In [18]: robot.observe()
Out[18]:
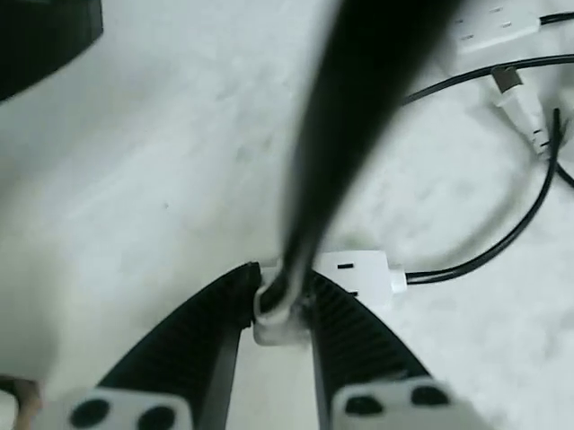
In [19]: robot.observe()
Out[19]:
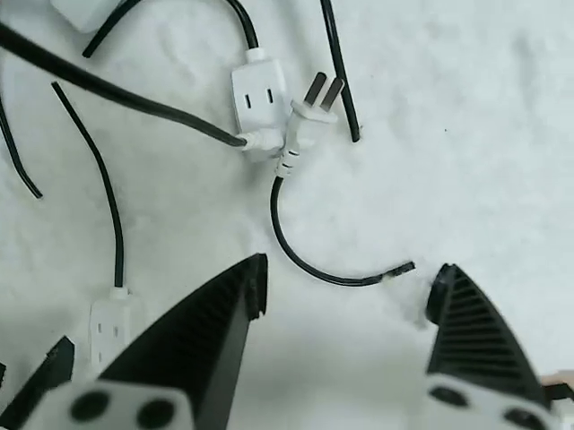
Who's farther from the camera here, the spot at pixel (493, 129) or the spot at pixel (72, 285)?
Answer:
The spot at pixel (72, 285)
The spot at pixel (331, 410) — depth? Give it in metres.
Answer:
Approx. 0.265 metres
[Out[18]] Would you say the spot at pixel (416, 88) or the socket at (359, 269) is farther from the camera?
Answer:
The spot at pixel (416, 88)
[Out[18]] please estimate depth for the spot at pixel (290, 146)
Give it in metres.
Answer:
Approx. 0.219 metres
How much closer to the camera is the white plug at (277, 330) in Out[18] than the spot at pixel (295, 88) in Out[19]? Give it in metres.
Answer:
0.088 metres
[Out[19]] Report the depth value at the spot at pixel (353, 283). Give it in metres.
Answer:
Approx. 0.235 metres
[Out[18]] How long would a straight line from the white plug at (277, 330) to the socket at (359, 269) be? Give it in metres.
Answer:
Approx. 0.058 metres
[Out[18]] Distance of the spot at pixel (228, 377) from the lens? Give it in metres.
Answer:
Approx. 0.104 metres
